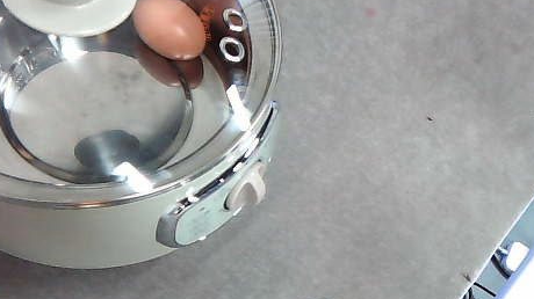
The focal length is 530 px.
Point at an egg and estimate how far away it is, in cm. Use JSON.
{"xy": [168, 26], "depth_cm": 39.3}
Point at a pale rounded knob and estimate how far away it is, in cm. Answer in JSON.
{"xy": [249, 194], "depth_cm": 35.5}
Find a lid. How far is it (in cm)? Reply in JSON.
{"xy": [52, 118], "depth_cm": 39.5}
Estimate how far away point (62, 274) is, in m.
0.392
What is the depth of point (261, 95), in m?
0.337
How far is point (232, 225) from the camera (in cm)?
43.6
